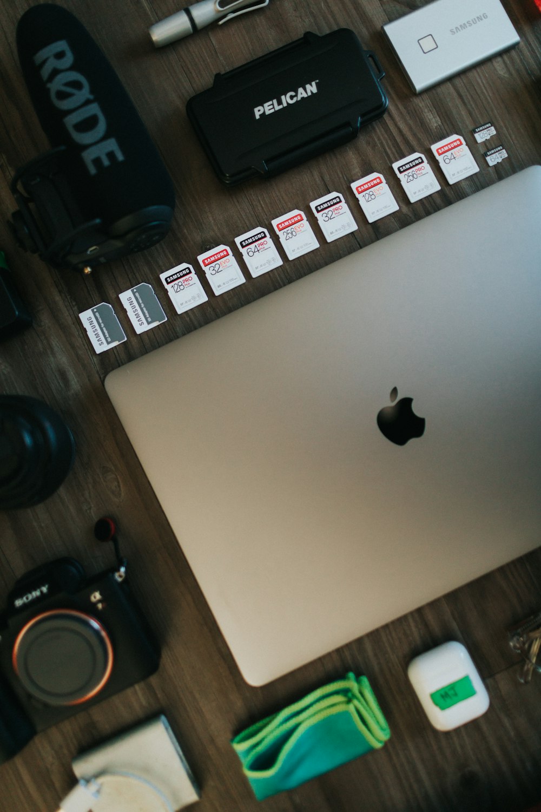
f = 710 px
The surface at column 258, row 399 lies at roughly forty-three centimetres from the camera.
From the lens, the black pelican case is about forty-seven centimetres away.
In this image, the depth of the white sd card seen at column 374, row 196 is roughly forty-nine centimetres.
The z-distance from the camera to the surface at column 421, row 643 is forty-eight centimetres.
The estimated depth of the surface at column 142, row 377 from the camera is forty-three centimetres.
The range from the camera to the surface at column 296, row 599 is forty-three centimetres.
